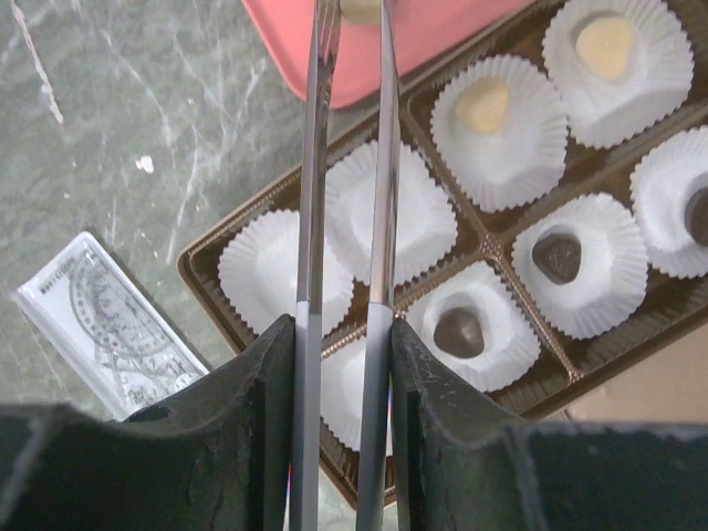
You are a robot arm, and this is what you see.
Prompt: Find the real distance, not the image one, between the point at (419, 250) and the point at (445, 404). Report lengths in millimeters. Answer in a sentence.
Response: The direct distance between the point at (419, 250) and the point at (445, 404) works out to 226 mm.

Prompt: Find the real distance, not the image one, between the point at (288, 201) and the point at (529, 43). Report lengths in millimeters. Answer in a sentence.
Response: The direct distance between the point at (288, 201) and the point at (529, 43) works out to 172 mm.

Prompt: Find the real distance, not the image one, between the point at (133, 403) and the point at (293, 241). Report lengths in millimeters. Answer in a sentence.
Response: The direct distance between the point at (133, 403) and the point at (293, 241) works out to 174 mm.

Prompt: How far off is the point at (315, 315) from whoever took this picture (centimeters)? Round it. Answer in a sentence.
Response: From the lens, the point at (315, 315) is about 13 cm away.

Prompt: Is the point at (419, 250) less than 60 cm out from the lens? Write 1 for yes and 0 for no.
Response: 1

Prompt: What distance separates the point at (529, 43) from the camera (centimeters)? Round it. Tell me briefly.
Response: The depth of the point at (529, 43) is 27 cm.

